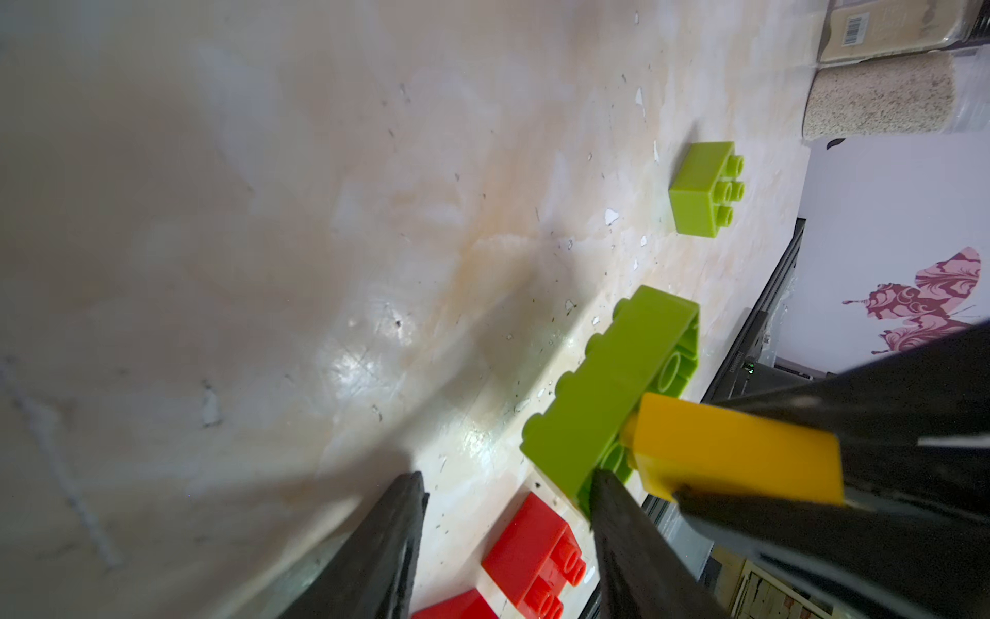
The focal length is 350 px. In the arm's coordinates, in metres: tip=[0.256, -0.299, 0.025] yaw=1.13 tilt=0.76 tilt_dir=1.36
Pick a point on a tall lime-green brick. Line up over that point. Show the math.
Tall lime-green brick: at (641, 357)
Where the gripper would land: (458, 453)
Offset right in the picture ~ 0.040 m
Offset up in the picture ~ 0.031 m
Picture right, in the arm's axes = (cos(yaw), sin(yaw)) = (cos(1.13), sin(1.13)) = (0.427, 0.904)
Picture up, in the arm's axes = (-sin(yaw), cos(yaw)) = (-0.904, 0.427)
Move = offset right * picture right + offset up * picture up = 0.040 * (0.427, 0.904) + 0.031 * (-0.904, 0.427) = (-0.011, 0.049) m
Target = tip + move = (0.256, -0.299) + (-0.011, 0.049) = (0.245, -0.250) m
Length of the move = sqrt((-0.011)**2 + 0.049**2) = 0.050 m
Lined up already (within 0.02 m)? 0.050 >= 0.02, so no
